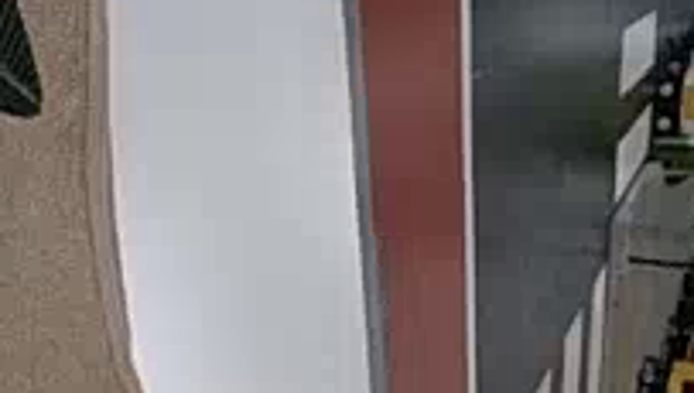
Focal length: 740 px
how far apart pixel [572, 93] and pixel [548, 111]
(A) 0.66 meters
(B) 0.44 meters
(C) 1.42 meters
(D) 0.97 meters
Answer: (A) 0.66 meters
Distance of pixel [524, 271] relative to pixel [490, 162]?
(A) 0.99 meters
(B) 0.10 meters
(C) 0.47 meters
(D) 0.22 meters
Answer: (A) 0.99 meters
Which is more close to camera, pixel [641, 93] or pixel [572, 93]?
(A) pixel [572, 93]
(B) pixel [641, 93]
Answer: (A) pixel [572, 93]
